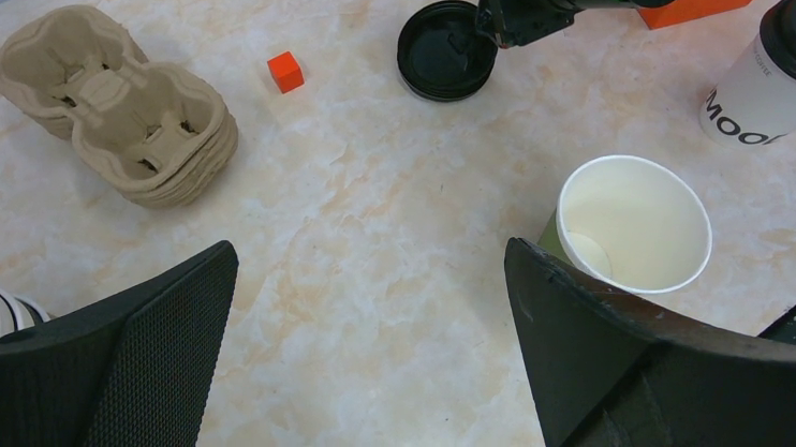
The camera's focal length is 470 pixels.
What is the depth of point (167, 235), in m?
0.40
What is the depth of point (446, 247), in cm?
38.7
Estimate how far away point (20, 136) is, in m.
0.45
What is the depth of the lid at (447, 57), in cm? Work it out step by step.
Real size ≈ 9.7 cm
Edges: (422, 10), (468, 96)
Size in pixels = sqrt((468 - 422)^2 + (96 - 10)^2) = 98 px
Depth = focal length * real size / size in pixels = 470 * 9.7 / 98 = 46.5 cm
